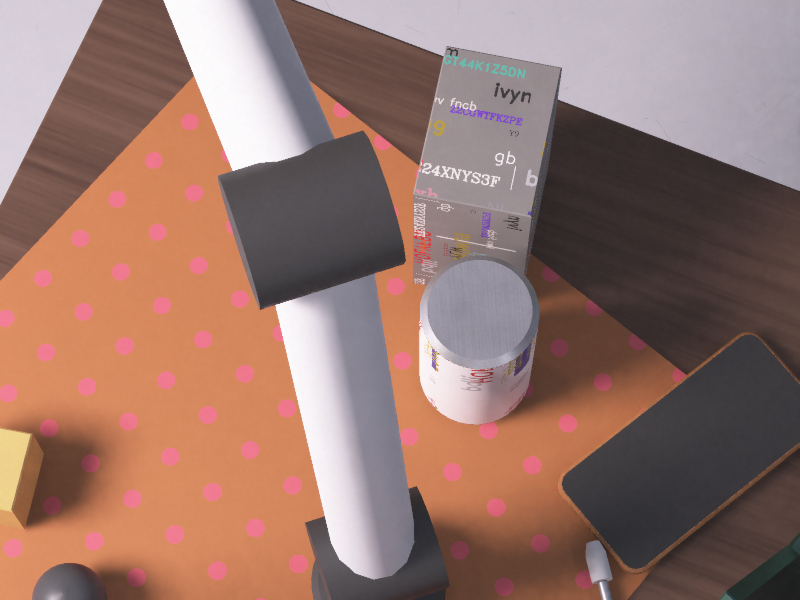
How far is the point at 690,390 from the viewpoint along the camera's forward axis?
1433 mm

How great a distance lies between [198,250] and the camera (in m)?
1.47

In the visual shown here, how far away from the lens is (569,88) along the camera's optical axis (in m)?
2.31

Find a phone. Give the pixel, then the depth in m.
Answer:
[687,454], 1.421 m

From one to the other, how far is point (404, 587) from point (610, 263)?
281mm

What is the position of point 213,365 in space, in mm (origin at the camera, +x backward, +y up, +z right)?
(-1449, -39, -112)

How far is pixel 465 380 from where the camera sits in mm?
1348

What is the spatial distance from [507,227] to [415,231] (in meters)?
0.06

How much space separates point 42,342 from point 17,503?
11.5 centimetres

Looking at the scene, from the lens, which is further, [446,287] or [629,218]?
[629,218]

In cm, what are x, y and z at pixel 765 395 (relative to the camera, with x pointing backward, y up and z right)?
(-143.2, -5.7, 21.6)

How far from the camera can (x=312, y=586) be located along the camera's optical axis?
137.4 centimetres

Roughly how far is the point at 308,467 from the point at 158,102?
253mm

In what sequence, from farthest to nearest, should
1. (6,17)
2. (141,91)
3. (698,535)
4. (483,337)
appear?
(6,17) → (141,91) → (698,535) → (483,337)

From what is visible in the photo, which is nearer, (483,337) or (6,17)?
(483,337)

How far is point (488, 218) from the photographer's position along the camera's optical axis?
1.33 metres

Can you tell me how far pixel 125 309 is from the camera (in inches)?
57.48

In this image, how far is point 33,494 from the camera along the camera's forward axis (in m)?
1.42
